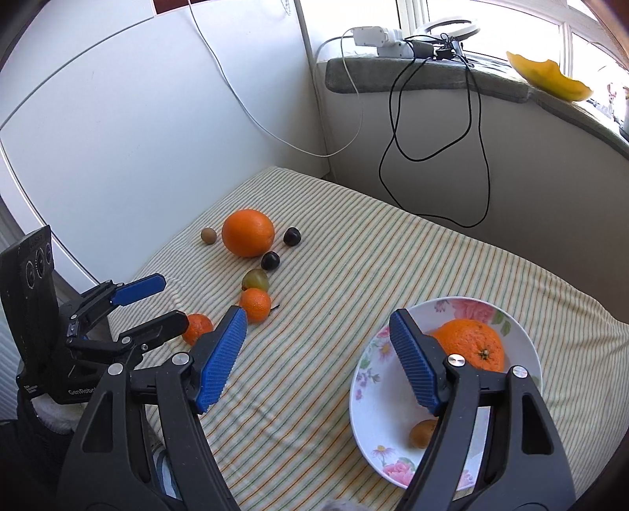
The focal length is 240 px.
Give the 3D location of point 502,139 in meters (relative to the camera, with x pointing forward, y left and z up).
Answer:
(0.292, -0.320, 0.187)

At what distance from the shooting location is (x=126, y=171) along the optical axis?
0.29 metres

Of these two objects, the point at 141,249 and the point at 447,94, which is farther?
the point at 141,249

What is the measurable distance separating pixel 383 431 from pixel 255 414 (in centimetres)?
11.8

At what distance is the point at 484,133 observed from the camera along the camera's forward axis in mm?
310

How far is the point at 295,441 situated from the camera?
16.3cm

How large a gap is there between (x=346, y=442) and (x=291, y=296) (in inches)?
6.73

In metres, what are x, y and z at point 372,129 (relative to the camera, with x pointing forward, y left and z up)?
(0.469, -0.123, 0.257)

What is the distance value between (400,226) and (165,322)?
11.37 inches

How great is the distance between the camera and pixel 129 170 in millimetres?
289

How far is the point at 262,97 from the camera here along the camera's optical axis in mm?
414

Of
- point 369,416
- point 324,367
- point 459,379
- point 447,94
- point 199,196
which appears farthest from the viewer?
point 199,196

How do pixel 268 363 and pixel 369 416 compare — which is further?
pixel 268 363

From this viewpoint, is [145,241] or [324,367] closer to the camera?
[324,367]

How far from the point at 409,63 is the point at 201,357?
491 millimetres

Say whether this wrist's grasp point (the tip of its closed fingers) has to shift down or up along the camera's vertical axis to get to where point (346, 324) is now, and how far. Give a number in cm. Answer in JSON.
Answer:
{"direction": "down", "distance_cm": 4.1}

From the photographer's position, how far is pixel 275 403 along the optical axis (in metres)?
0.19

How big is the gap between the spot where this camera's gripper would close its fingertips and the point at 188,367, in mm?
76

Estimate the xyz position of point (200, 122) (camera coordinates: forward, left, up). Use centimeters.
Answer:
(35.0, 20.2, 22.2)

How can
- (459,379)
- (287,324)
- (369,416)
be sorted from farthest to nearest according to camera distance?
(287,324) > (369,416) > (459,379)

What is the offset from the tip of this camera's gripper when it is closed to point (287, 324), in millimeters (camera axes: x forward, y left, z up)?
(122, 31, -44)

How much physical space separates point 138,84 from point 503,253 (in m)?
0.58

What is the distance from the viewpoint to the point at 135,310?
0.29 m

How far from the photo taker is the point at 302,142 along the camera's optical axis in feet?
1.80

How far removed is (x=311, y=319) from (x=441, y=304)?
133 mm

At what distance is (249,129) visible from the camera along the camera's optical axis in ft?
1.41

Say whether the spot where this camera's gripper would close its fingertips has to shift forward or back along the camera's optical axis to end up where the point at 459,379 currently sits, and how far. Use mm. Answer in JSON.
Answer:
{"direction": "back", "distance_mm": 70}
